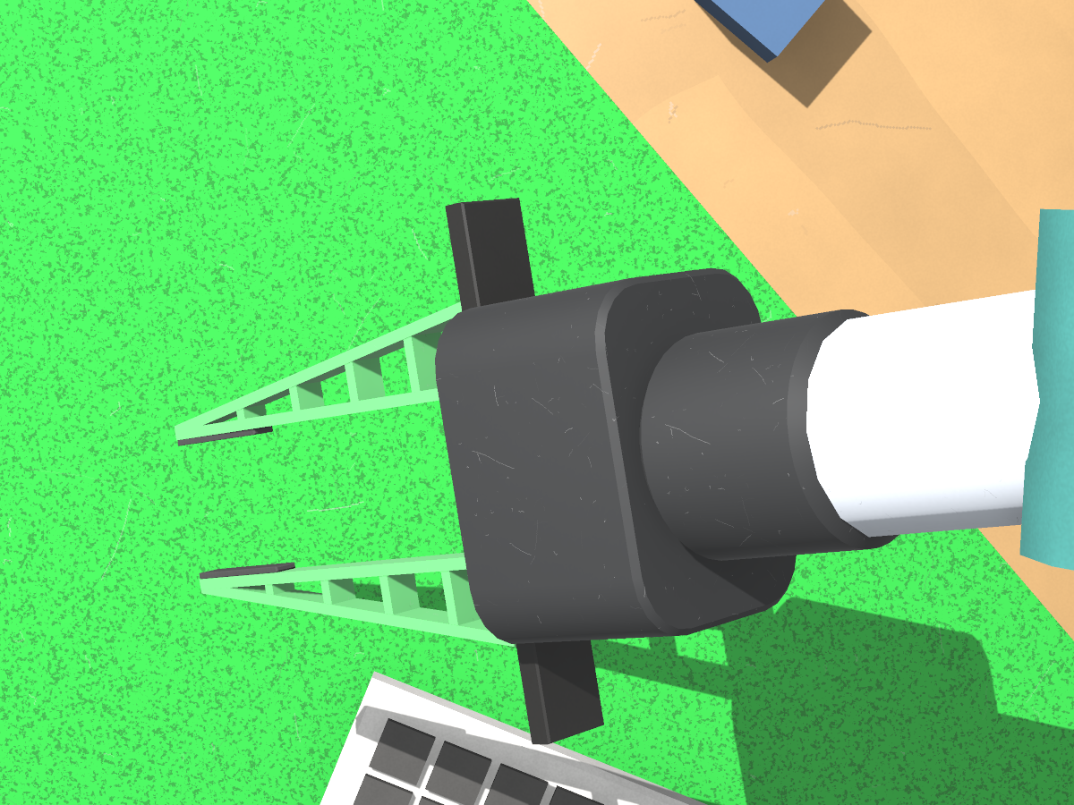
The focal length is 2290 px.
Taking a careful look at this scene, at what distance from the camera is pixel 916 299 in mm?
718

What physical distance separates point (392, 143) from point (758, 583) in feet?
0.86

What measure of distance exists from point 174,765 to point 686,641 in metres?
0.17

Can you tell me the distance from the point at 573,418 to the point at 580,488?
0.01 metres

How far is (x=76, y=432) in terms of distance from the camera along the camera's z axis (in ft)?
2.37

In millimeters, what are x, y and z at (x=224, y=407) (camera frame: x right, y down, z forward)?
(-81, 1, 593)

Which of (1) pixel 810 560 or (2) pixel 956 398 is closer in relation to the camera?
(2) pixel 956 398

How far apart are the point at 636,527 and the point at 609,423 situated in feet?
0.07

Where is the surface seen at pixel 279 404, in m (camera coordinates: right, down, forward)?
(-0.081, 0.001, 0.722)

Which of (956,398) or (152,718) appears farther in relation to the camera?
(152,718)

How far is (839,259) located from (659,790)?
0.18 metres

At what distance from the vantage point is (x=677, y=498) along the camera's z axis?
18.52 inches

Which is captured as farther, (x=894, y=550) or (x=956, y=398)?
(x=894, y=550)

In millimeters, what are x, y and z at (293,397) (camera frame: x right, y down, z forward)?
(-61, -1, 574)

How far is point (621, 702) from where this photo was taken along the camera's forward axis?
2.394ft

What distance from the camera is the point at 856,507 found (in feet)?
1.47

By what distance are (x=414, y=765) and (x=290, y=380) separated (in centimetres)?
18.5

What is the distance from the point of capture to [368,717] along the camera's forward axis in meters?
0.72

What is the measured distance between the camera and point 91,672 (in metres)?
0.73

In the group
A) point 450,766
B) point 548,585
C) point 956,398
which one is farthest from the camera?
point 450,766

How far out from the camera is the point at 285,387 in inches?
22.65

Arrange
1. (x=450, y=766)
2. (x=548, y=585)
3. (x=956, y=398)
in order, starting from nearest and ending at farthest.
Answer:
(x=956, y=398), (x=548, y=585), (x=450, y=766)

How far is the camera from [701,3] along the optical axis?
0.70m
